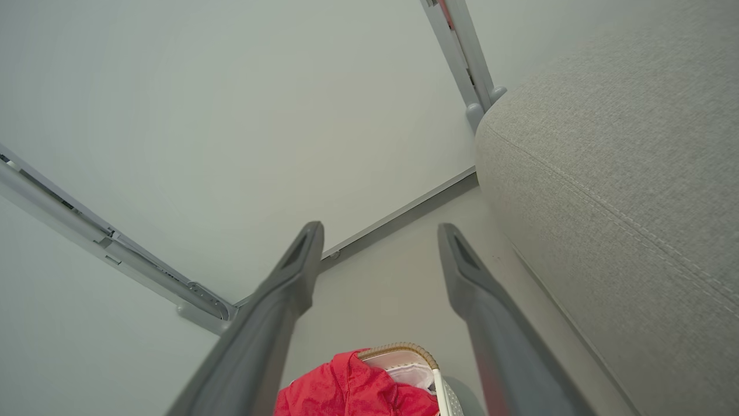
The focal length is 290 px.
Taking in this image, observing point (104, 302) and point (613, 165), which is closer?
point (613, 165)

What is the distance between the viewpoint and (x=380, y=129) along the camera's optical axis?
2.397 ft

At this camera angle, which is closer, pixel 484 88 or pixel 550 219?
pixel 550 219

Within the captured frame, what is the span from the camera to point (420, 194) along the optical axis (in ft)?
2.75

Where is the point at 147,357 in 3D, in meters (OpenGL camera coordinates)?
(-0.544, -0.366, -0.659)

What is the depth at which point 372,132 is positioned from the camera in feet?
2.41

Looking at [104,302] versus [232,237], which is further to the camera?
[232,237]

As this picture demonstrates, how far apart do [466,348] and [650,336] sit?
0.39 m

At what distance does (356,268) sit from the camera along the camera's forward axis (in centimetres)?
89.9

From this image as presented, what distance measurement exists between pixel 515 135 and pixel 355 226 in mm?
580

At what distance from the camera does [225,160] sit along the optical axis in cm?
73.8

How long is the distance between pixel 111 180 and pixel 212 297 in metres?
0.47

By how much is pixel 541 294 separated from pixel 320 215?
1.922 feet

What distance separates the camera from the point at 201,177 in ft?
2.48

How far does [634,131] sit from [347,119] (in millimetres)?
571

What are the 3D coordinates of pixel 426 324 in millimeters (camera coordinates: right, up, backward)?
(131, -262, -623)

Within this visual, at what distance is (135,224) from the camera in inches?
31.71

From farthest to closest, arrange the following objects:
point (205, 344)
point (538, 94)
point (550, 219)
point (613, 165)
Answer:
point (205, 344), point (538, 94), point (550, 219), point (613, 165)

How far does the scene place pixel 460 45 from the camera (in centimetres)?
65.7

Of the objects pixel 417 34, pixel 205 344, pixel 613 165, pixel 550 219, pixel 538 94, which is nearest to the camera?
pixel 613 165

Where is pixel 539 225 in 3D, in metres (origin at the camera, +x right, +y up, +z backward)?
(0.191, -0.020, -0.314)

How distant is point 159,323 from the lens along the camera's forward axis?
0.73 m

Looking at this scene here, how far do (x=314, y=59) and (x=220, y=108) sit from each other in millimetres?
246
